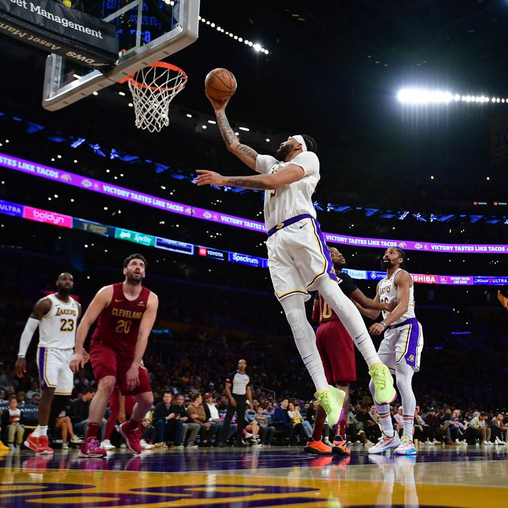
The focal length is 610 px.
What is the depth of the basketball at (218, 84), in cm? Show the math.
Edge pixels: (220, 67), (220, 102)
Real size ≈ 26.7 cm
Apparent size = 102 − 67 = 35 px
Depth = focal length × real size ÷ apparent size = 610 × 26.7 ÷ 35 = 465.3 cm
